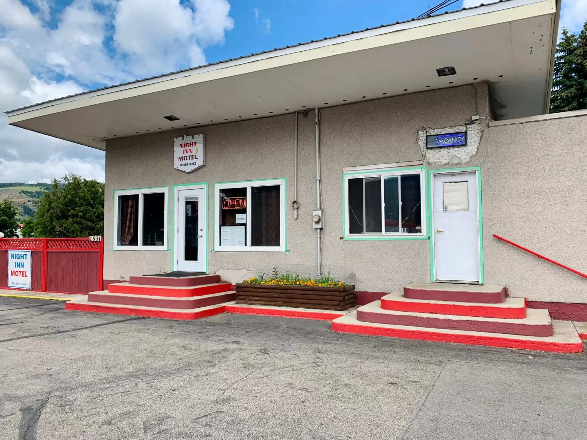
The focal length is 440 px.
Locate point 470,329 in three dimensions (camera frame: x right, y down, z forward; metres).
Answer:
(2.50, 1.55, 6.29)

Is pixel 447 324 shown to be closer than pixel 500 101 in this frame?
Yes

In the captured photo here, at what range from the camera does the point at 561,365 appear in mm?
4957

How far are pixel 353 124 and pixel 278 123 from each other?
1763 millimetres

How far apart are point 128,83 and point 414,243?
6.38m

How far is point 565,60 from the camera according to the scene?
72.5 feet

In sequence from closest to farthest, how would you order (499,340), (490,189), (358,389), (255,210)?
1. (358,389)
2. (499,340)
3. (490,189)
4. (255,210)

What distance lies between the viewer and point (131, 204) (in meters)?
11.9

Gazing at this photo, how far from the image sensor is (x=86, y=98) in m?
9.33

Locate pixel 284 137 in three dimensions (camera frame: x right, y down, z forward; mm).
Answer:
(-186, -1798, 9719)

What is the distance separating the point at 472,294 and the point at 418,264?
157cm

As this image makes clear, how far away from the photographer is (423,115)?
8.32 meters

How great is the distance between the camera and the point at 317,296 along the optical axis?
8422mm

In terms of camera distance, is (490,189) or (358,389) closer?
(358,389)

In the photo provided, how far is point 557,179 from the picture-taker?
23.8 ft

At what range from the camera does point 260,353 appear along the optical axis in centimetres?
568

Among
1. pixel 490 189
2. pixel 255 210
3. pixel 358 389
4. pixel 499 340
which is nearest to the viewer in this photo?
pixel 358 389

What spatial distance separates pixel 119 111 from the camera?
9.73m

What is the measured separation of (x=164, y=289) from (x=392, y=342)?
508cm

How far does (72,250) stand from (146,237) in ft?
8.51

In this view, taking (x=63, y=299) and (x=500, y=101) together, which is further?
(x=63, y=299)

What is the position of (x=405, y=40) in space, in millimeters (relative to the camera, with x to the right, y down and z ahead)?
(1607, -2585, 6391)

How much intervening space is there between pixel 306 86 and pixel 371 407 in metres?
5.95
